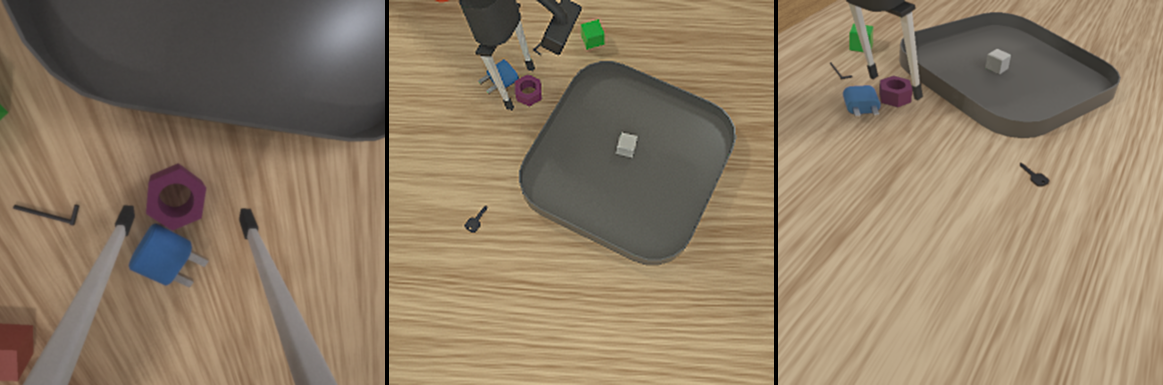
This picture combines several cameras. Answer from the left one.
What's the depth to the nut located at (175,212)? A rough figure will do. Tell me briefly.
161 mm.
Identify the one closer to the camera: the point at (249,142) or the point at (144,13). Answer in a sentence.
The point at (144,13) is nearer the lens.
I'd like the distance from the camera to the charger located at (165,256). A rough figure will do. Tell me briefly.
161 mm.
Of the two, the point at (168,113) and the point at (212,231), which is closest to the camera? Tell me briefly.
Closer: the point at (168,113)
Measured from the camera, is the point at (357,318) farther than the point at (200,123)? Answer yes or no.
Yes
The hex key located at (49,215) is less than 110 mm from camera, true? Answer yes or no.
No
